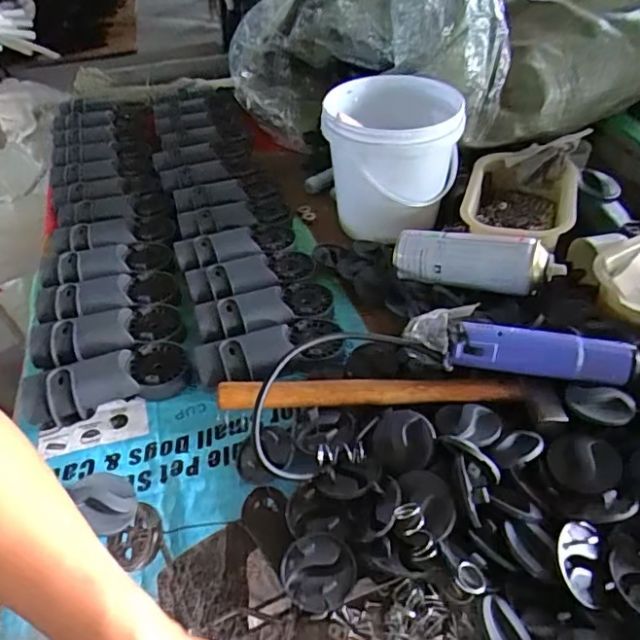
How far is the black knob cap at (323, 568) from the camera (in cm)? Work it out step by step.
Edge pixels: (320, 532), (320, 615)
Real size ≈ 6.5 cm
Apparent size = 615 - 532 = 83 px
Focal length ≈ 550 px
Depth = focal length × real size / apparent size = 550 × 6.5 / 83 = 43.1 cm
